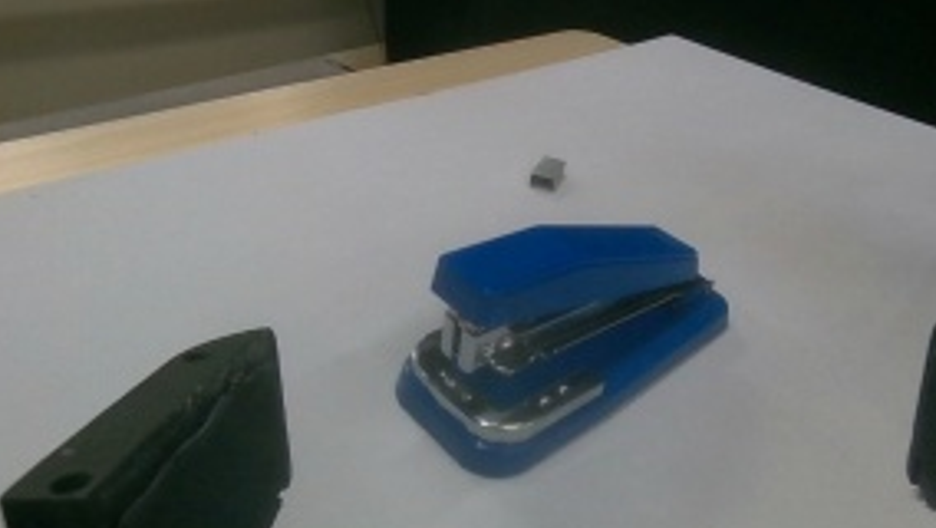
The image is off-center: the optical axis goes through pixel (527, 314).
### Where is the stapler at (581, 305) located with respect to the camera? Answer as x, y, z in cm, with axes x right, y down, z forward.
(1.7, -0.3, 23.0)

